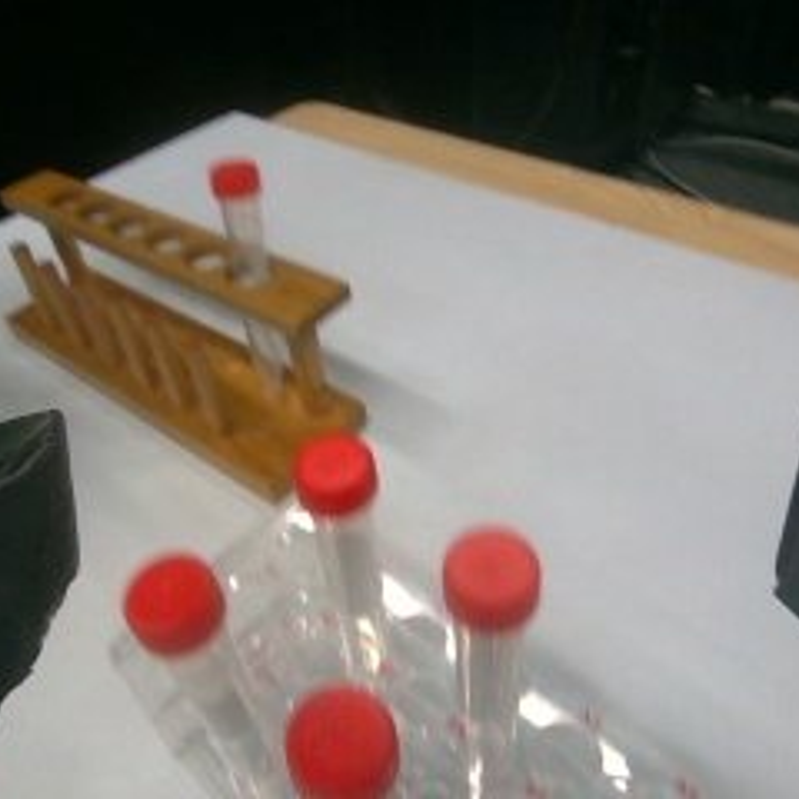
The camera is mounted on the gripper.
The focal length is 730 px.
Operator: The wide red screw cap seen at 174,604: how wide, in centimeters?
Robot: About 2.0 cm across.
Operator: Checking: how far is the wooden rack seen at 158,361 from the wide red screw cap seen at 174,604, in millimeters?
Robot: ~210 mm
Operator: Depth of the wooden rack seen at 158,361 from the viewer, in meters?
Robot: 0.347 m, roughly.
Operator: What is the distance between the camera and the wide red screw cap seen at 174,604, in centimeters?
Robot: Approximately 15.4 cm.
